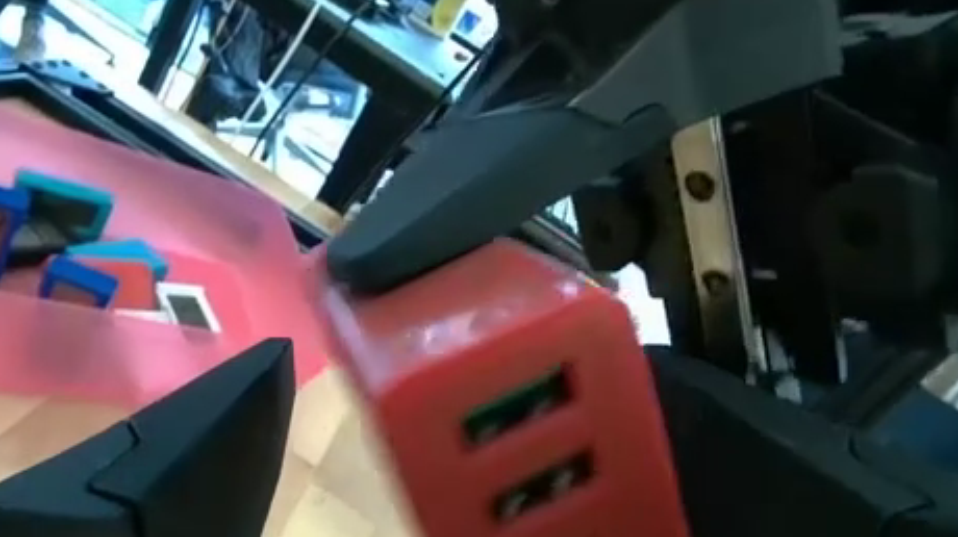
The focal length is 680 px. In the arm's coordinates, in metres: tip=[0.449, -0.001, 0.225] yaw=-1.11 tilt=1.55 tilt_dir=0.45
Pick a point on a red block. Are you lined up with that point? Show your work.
Red block: at (530, 417)
Spot straight below the gripper: (462, 369)
Error right in the image ≈ -0.003 m
Error up in the image ≈ -0.032 m
Image right, in the arm's axes = (cos(yaw), sin(yaw)) = (cos(-1.11), sin(-1.11)) = (0.445, -0.896)
Image up, in the arm's axes = (-sin(yaw), cos(yaw)) = (0.896, 0.445)
Move = error right × image right + error up × image up = -0.003 × (0.445, -0.896) + (-0.032) × (0.896, 0.445) = (-0.030, -0.012) m
Target = tip + move = (0.449, -0.001) + (-0.030, -0.012) = (0.419, -0.013) m
Distance to move = √((-0.030)² + (-0.012)²) = 0.032 m
Lined up (within 0.02 m)? 0.032 ≥ 0.02, so no
